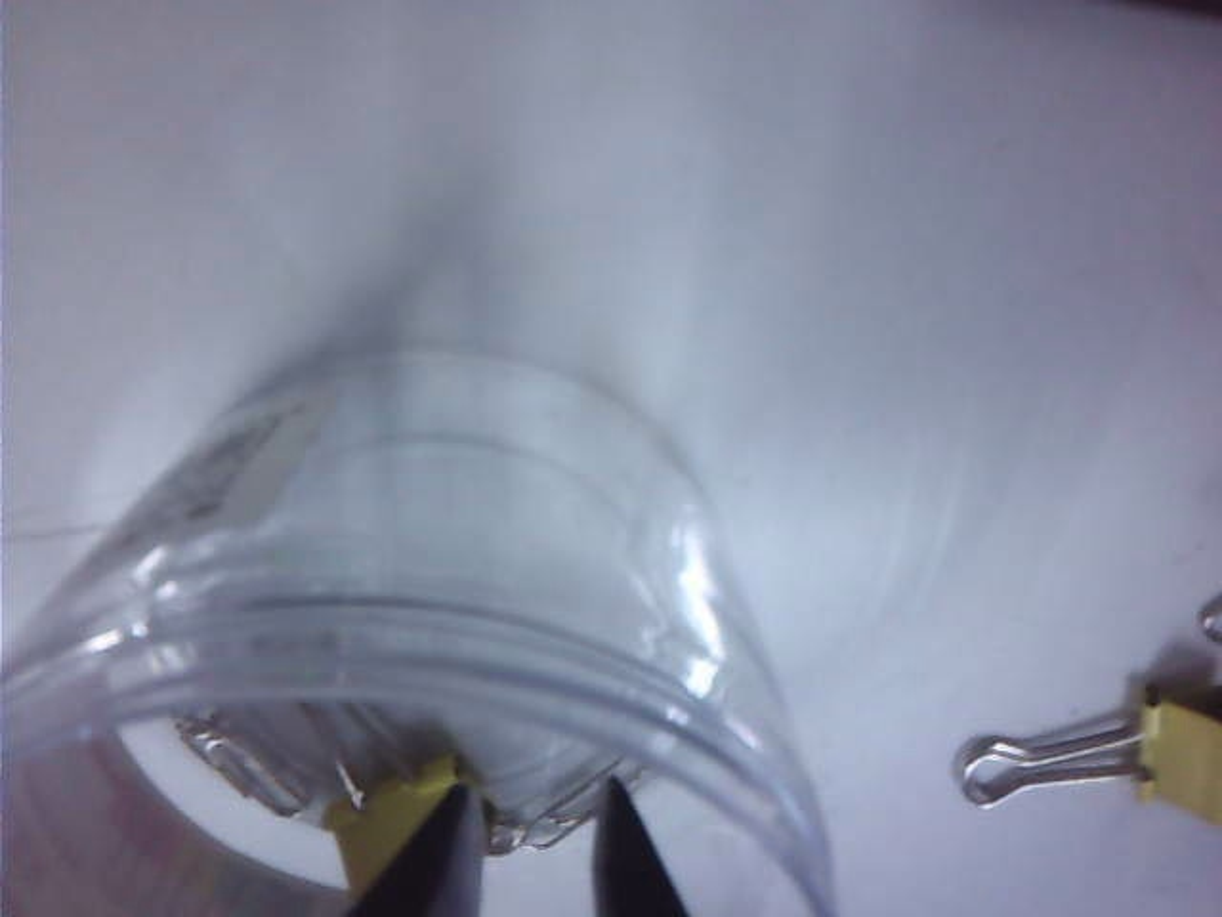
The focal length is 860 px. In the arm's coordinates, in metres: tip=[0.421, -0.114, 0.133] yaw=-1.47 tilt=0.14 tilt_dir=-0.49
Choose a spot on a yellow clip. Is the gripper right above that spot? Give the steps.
Yellow clip: pixel (392, 812)
Where the gripper would land: (547, 582)
Gap right in the image ≈ -0.027 m
Gap up in the image ≈ -0.044 m
Image right, in the arm's axes = (cos(yaw), sin(yaw)) = (cos(-1.47), sin(-1.47)) = (0.101, -0.995)
Image up, in the arm's axes = (-sin(yaw), cos(yaw)) = (0.995, 0.101)
Move = gap right * image right + gap up * image up = -0.027 * (0.101, -0.995) + (-0.044) * (0.995, 0.101) = (-0.047, 0.022) m
Goal = tip + move = (0.421, -0.114) + (-0.047, 0.022) = (0.374, -0.092) m
Length of the move = sqrt((-0.047)^2 + 0.022^2) = 0.052 m
Lined up (within 0.02 m)? 0.052 >= 0.02, so no
